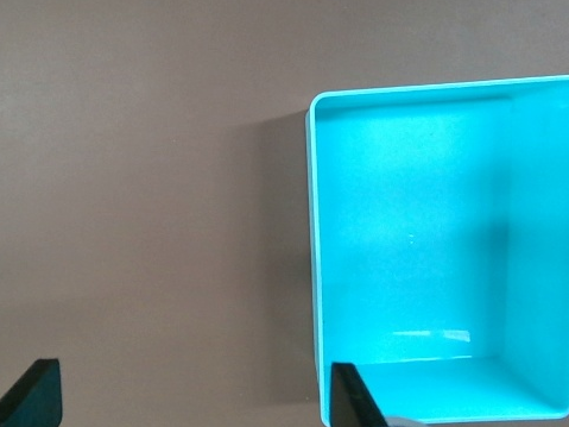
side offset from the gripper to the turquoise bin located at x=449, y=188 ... 25 centimeters to the right.
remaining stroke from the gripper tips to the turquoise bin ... 34 centimeters.
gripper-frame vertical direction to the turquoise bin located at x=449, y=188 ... Up.
